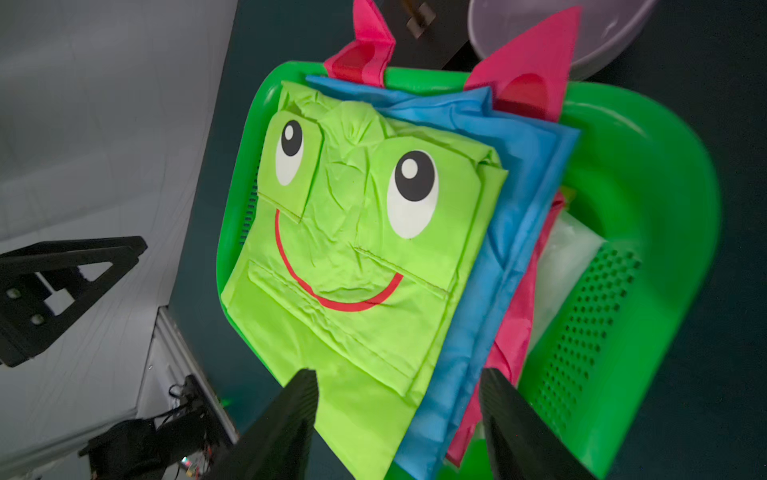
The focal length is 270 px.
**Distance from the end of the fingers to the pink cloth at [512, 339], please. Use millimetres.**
116

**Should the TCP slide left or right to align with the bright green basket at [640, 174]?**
right

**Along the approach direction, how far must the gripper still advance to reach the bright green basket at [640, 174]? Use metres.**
0.076

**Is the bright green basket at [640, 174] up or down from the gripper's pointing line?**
up

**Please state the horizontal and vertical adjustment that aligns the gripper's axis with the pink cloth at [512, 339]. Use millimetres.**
right by 81, down by 47

